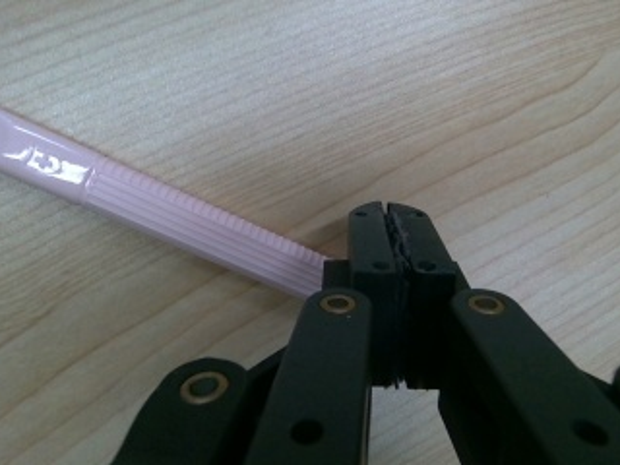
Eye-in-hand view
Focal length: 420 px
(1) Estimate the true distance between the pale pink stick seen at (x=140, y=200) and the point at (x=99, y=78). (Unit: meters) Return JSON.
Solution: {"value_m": 0.029}
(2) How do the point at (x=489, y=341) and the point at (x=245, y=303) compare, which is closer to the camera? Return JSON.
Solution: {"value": "point at (x=489, y=341)"}
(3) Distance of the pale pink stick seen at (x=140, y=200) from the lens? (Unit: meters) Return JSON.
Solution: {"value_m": 0.098}
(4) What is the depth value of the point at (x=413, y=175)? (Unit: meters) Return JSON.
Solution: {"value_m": 0.113}
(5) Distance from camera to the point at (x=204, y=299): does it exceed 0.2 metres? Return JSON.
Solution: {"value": false}
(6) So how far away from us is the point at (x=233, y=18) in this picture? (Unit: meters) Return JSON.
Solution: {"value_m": 0.101}
